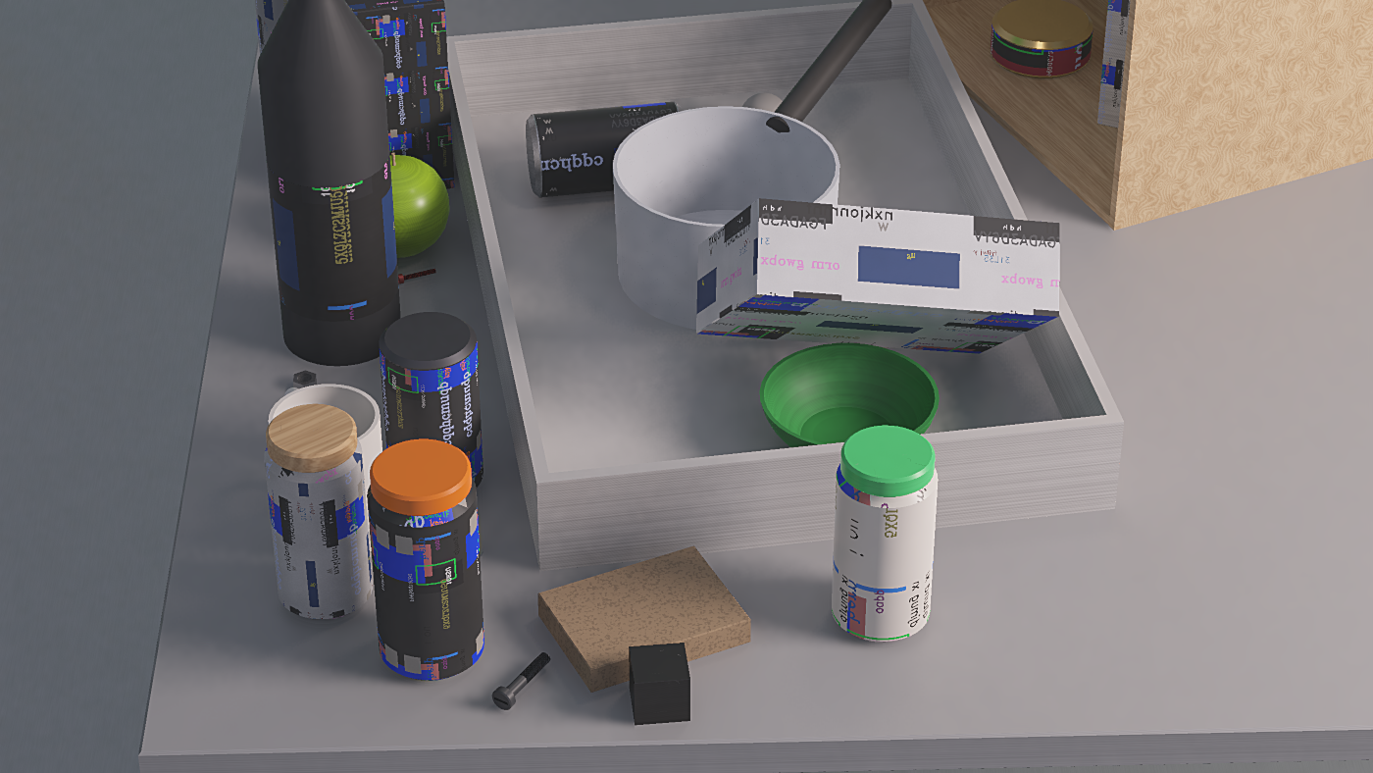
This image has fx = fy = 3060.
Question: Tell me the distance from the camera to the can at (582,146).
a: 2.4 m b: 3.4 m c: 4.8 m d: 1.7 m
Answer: a

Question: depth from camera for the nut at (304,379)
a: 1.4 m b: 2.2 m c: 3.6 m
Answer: b

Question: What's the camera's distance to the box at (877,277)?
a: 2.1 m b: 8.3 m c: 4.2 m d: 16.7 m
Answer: a

